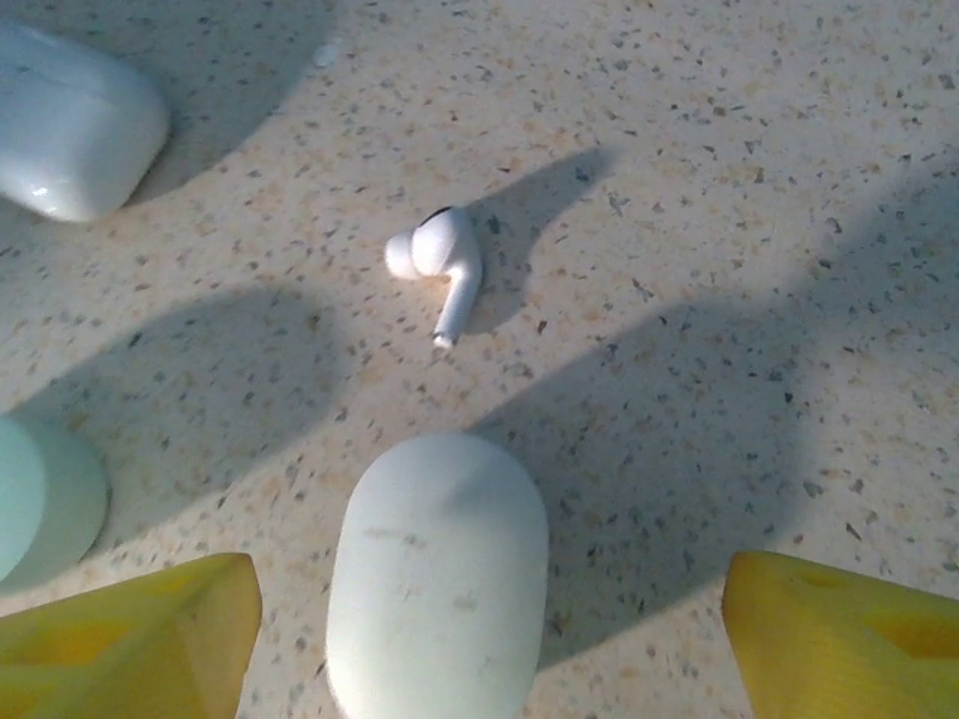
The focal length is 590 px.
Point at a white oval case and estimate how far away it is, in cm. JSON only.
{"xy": [435, 592], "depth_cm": 10.6}
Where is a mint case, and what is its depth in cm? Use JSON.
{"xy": [38, 495], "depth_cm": 11.8}
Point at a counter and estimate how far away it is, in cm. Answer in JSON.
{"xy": [719, 180], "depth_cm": 14.9}
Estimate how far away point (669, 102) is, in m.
0.155
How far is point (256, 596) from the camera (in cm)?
9.4
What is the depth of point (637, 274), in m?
0.145
